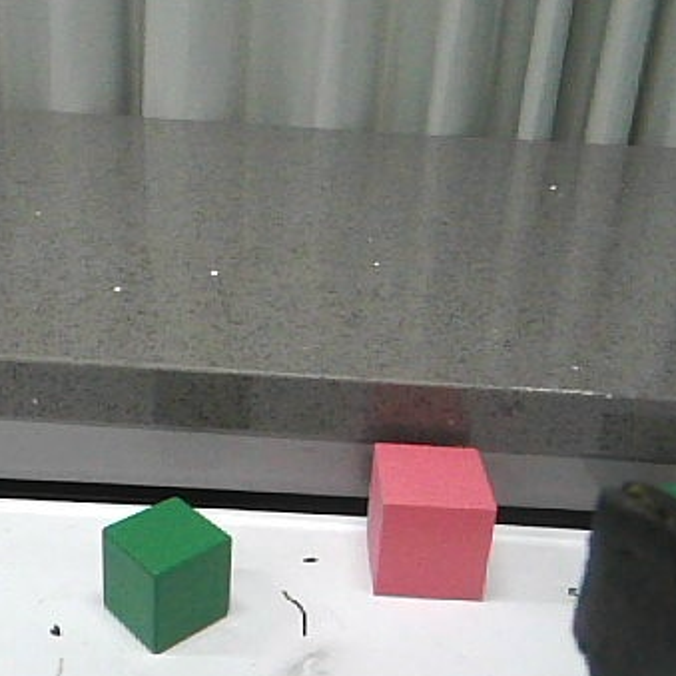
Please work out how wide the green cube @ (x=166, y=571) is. 7.6cm
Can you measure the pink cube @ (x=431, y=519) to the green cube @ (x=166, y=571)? 14.2cm
